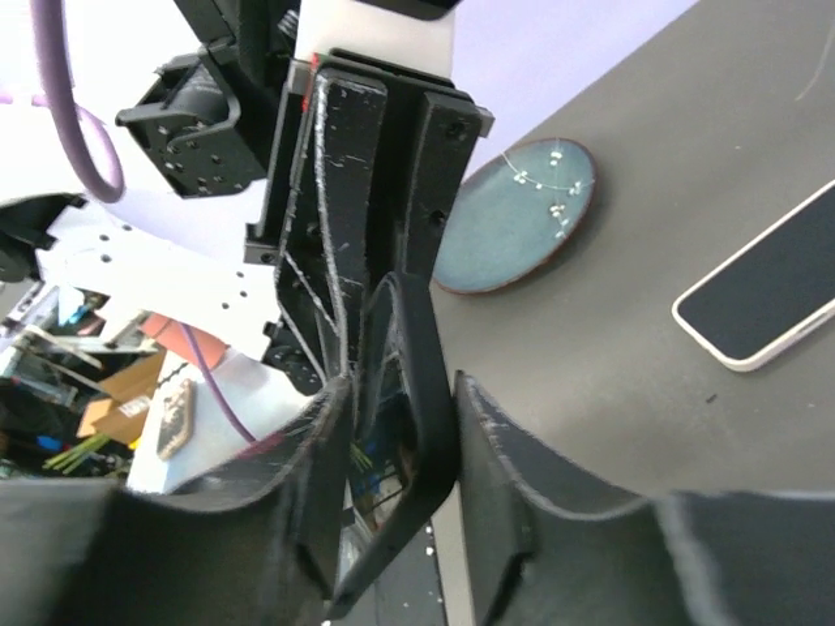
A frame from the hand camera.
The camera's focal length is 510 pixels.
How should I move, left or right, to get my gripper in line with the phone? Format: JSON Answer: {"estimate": "right"}
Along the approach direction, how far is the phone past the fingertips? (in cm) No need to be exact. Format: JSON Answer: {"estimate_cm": 15}
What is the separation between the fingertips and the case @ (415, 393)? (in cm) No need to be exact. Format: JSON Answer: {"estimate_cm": 1}
